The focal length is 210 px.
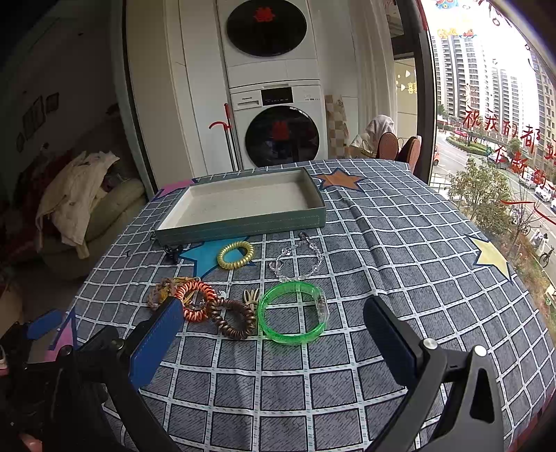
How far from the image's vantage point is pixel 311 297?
0.230 metres

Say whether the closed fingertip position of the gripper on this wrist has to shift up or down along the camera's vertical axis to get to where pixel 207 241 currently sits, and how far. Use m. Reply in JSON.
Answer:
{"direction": "up", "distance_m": 0.031}

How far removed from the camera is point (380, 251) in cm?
26.7

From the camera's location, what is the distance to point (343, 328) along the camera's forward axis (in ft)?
0.627

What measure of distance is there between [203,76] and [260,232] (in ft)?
4.347

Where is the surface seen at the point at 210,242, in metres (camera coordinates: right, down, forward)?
(-0.101, 0.007, 0.343)

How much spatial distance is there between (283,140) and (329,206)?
3.560 feet

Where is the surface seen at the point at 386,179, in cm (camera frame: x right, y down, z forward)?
(28.8, -14.5, 47.1)

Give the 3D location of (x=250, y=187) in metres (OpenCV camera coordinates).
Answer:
(-0.052, -0.119, 0.502)

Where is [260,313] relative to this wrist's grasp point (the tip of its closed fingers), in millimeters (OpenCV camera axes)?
(-13, 40, 76)

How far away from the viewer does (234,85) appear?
1.084m

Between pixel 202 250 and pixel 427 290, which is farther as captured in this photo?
pixel 202 250

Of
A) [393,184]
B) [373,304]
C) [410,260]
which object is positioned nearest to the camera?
[373,304]

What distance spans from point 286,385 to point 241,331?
0.070 meters

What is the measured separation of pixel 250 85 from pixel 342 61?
0.709 meters

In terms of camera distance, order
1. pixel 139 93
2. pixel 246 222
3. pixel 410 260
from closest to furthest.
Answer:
pixel 410 260 → pixel 246 222 → pixel 139 93

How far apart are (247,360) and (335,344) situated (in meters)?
0.084

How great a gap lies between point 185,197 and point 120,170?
1.082 metres

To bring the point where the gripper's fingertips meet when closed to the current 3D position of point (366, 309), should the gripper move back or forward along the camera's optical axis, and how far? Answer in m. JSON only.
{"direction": "back", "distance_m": 0.032}

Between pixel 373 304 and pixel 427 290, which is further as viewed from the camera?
pixel 427 290

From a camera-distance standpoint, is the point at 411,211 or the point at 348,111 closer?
the point at 411,211

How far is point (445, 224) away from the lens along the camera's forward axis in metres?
0.295

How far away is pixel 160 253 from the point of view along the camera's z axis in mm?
333

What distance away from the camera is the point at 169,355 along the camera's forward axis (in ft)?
0.595

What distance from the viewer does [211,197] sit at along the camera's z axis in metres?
0.487

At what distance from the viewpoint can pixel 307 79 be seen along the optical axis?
106.8cm

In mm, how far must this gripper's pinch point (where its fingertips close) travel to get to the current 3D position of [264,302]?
99
